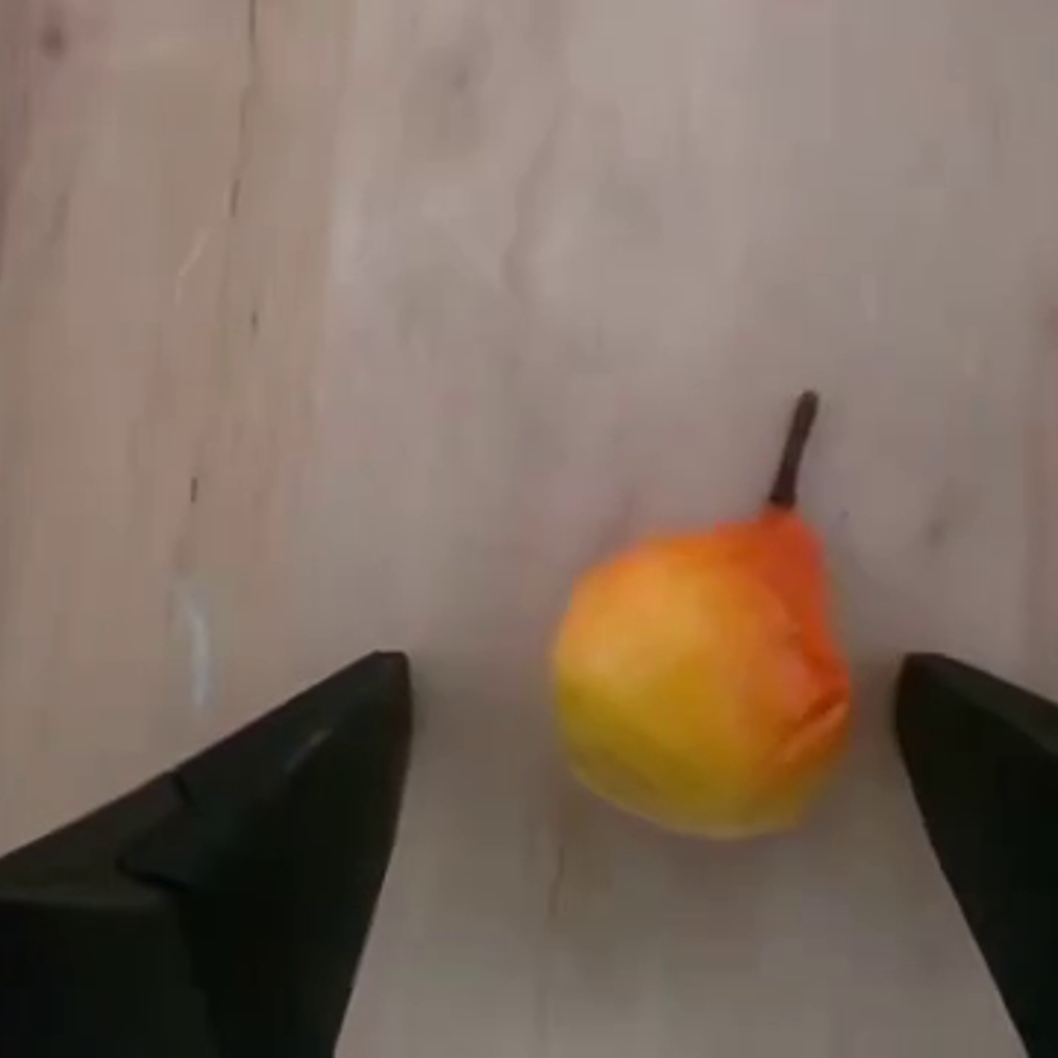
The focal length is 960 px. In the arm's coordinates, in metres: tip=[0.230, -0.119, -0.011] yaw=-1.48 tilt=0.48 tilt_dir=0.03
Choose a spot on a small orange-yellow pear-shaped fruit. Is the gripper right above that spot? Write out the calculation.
Small orange-yellow pear-shaped fruit: at (700, 671)
Spot straight below the gripper: (663, 704)
Offset right in the picture ≈ -0.001 m
Offset up in the picture ≈ 0.004 m
Picture right, in the arm's axes = (cos(yaw), sin(yaw)) = (cos(-1.48), sin(-1.48)) = (0.091, -0.996)
Picture up, in the arm's axes = (-sin(yaw), cos(yaw)) = (0.996, 0.091)
Move = offset right · picture right + offset up · picture up = -0.001 · (0.091, -0.996) + 0.004 · (0.996, 0.091) = (0.004, 0.001) m
Target = tip + move = (0.230, -0.119) + (0.004, 0.001) = (0.234, -0.118) m
Distance to move = √(0.004² + 0.001²) = 0.004 m
Lined up (within 0.02 m)? 0.004 < 0.02, so yes
